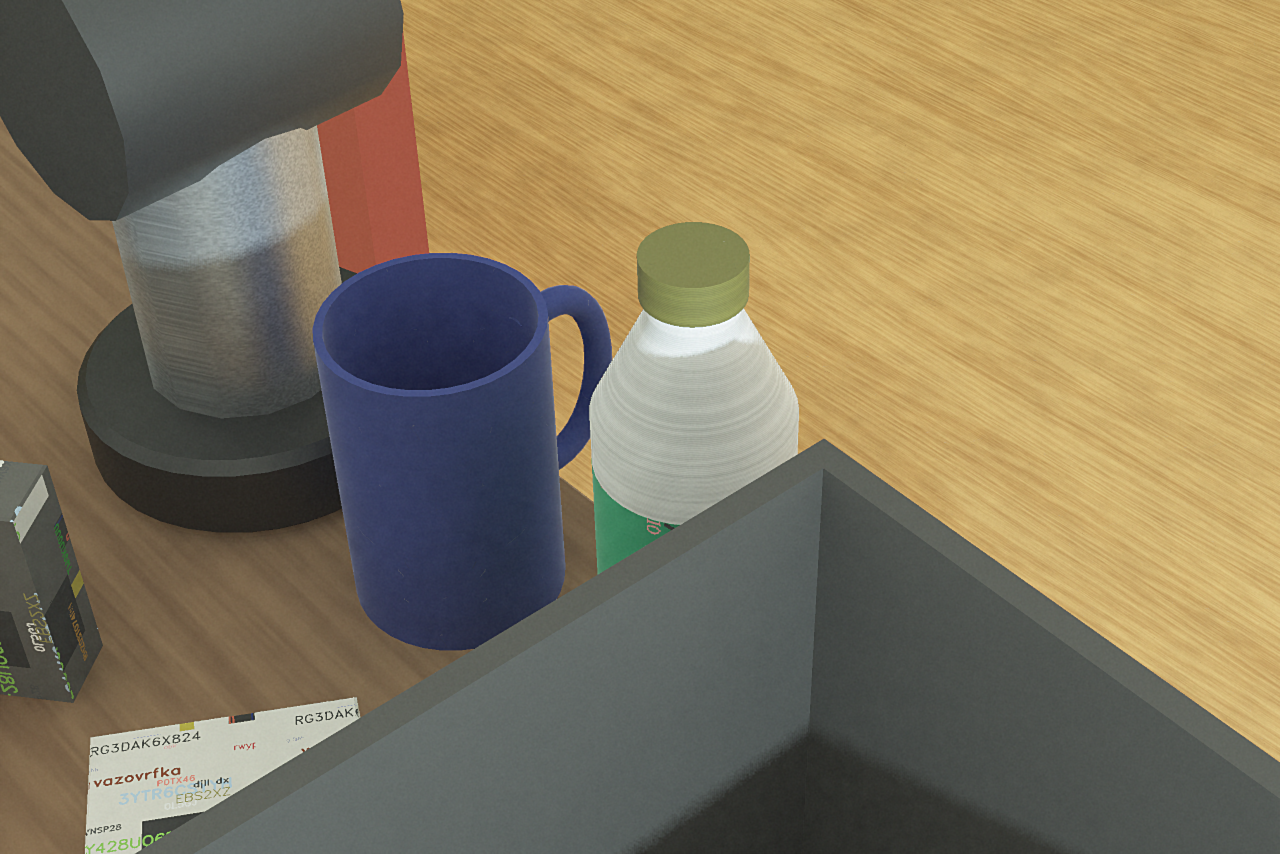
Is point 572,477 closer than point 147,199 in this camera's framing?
No

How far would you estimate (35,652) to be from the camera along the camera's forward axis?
23.68 inches

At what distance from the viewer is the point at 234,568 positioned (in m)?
0.66

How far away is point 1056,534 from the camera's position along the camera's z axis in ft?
5.56

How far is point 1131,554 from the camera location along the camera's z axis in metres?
1.67

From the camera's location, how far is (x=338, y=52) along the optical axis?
23.52 inches

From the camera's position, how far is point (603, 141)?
220.9 cm

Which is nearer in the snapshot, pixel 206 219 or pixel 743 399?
pixel 743 399

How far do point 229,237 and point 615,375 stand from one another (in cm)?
17.0

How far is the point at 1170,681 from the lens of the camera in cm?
156.1

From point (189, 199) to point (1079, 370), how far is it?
4.556 feet

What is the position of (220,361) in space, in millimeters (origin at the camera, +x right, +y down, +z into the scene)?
(-146, -23, 653)

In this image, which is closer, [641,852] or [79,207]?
[641,852]

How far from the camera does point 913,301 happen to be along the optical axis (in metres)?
1.96

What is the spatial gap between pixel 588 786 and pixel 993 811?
0.319ft

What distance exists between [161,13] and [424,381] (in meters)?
0.15

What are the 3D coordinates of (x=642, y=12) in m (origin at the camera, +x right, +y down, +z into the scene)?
(0.003, -0.538, 2.441)
